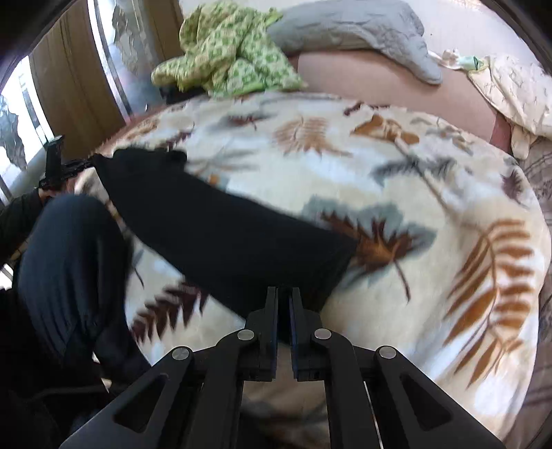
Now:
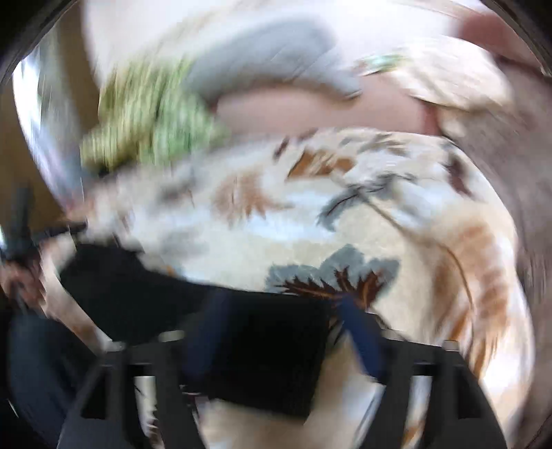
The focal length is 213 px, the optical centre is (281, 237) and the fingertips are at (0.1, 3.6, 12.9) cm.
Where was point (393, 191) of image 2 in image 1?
[448, 173]
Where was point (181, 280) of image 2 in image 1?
[219, 189]
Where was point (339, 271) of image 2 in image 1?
[376, 220]
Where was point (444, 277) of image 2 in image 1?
[474, 261]
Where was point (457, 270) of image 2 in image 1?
[489, 259]
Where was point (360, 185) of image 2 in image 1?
[419, 159]
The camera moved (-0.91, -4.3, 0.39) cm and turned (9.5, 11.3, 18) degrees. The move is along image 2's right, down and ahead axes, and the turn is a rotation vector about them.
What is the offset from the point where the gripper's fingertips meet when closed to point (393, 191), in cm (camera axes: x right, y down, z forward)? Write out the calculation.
Match in image 1: (448, 173)
Lens distortion: too large to triangulate
Estimated depth ~ 27.3 cm
Right of the camera ~ 16.3 cm
Down from the camera ~ -6.8 cm
From the fingertips = (right, down, depth) - fingertips = (16.3, -6.8, 27.3) - (0.1, 3.6, 12.9) = (16.2, -10.4, 14.4) cm
Between the fingers? no
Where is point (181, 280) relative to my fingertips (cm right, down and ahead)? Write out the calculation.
Match in image 1: (219, 189)
Lens distortion: too large to triangulate
Estimated depth ~ 24.2 cm
Right of the camera ~ -12.6 cm
Down from the camera ~ 5.3 cm
From the fingertips = (right, down, depth) - fingertips = (-12.6, 5.3, 24.2) - (0.1, 3.6, 12.9) = (-12.7, 1.7, 11.3) cm
Between the fingers? no
